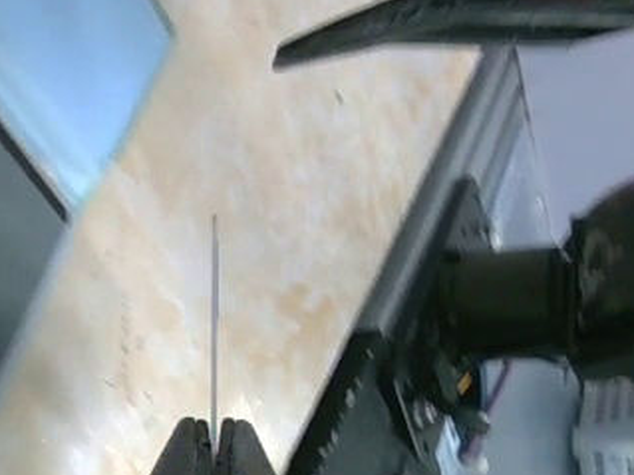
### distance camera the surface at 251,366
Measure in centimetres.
30.6

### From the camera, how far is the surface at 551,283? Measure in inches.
17.8

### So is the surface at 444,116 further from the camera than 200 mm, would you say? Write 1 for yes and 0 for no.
1

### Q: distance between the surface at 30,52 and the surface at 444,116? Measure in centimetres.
38.0

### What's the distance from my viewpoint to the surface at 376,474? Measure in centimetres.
39.6

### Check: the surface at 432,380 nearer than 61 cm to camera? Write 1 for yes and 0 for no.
1

